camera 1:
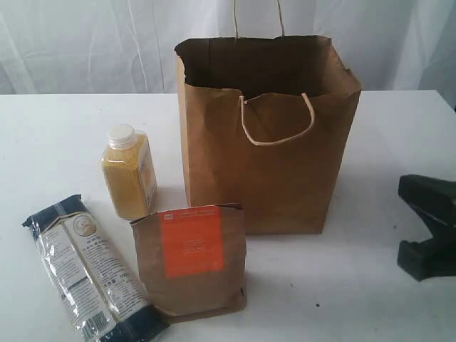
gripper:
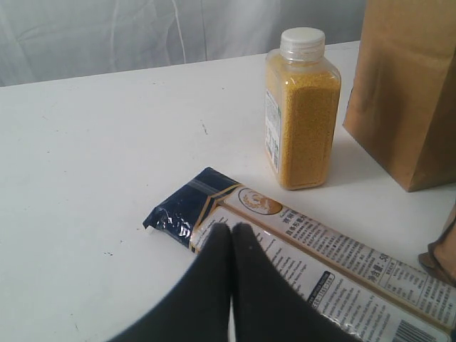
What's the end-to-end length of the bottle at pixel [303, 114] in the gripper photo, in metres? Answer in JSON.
{"result_m": 0.162}
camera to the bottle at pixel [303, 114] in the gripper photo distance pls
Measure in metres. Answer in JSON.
{"result_m": 0.320}
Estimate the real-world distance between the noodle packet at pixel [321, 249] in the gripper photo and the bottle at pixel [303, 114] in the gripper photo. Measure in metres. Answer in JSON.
{"result_m": 0.120}
